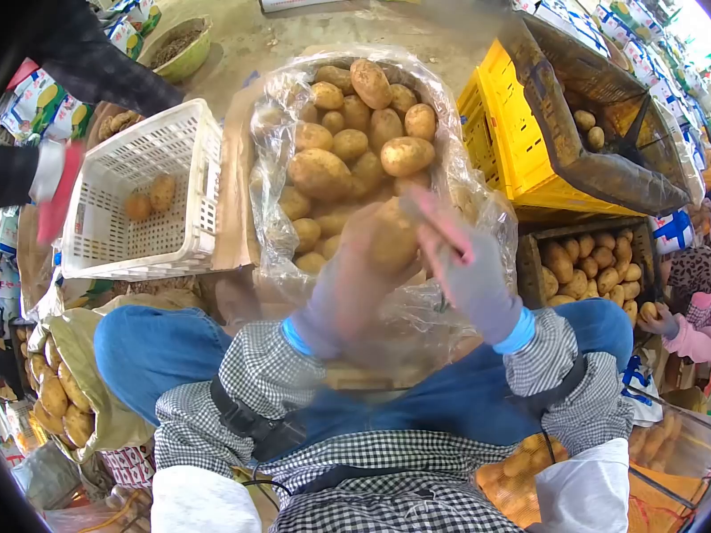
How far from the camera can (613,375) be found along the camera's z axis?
7.17 inches

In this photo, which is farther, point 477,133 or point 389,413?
point 477,133

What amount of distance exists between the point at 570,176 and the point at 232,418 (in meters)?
0.578

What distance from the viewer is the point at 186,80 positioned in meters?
0.782

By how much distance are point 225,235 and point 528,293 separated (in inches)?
24.90

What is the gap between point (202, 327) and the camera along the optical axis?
311 millimetres

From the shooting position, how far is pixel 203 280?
2.317 ft

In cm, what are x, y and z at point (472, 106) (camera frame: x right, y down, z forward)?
(33.0, -46.2, 63.5)

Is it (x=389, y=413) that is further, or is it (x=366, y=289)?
(x=389, y=413)

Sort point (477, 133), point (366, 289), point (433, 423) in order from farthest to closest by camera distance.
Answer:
1. point (477, 133)
2. point (433, 423)
3. point (366, 289)

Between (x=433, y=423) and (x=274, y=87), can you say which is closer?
(x=433, y=423)

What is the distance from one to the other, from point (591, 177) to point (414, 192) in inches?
13.71

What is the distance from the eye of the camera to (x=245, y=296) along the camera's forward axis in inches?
24.47

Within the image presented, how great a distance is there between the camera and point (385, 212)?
274 mm

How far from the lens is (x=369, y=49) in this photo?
1.400 ft

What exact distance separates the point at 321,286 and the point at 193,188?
14.46 inches

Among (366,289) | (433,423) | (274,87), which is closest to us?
(366,289)

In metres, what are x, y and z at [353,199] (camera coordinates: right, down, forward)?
(-0.005, -0.138, 0.550)

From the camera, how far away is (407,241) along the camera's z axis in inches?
10.74

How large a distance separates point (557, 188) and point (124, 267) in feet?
3.092

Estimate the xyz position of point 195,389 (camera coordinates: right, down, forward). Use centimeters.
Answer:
(-18.4, 13.8, 24.9)

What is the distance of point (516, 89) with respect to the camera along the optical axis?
0.432m

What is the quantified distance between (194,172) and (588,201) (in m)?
0.877
